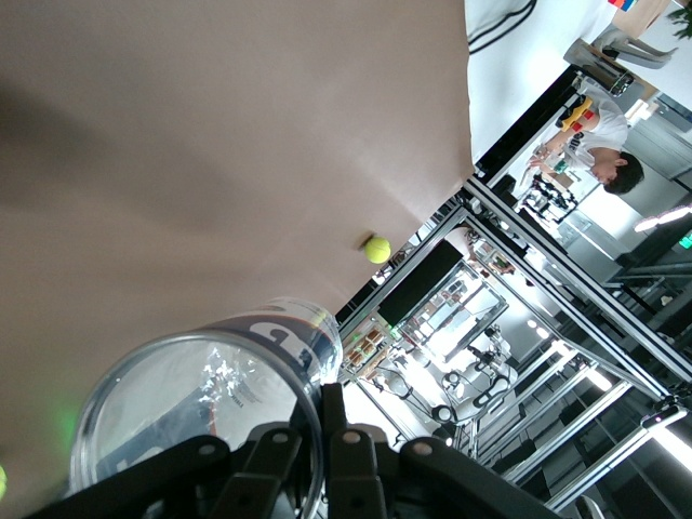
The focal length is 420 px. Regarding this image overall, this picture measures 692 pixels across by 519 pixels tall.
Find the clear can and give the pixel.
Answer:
(204,400)

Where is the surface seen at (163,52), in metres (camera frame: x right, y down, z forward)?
(-0.135, -0.154, 0.302)

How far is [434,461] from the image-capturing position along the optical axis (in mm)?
108

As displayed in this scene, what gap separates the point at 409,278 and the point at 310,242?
4.149ft

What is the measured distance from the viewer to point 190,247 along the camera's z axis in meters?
0.512

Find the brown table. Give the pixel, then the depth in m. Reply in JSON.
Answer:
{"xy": [215, 140], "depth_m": 0.407}

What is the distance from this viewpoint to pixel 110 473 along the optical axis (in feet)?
0.482

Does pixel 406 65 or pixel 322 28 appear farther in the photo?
pixel 406 65

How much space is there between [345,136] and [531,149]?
1681 millimetres

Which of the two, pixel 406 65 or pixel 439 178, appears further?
pixel 439 178

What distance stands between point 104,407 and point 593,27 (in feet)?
4.548

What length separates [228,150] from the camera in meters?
0.432

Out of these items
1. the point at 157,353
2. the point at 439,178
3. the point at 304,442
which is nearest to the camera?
the point at 304,442

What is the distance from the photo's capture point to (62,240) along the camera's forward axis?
36.2cm

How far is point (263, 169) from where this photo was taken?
50.1 centimetres

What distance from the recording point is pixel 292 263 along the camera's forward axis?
0.801 metres

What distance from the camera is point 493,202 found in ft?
4.383

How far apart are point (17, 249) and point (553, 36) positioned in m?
1.054

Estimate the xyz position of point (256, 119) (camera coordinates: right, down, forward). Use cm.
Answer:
(-9.5, -14.8, 42.8)
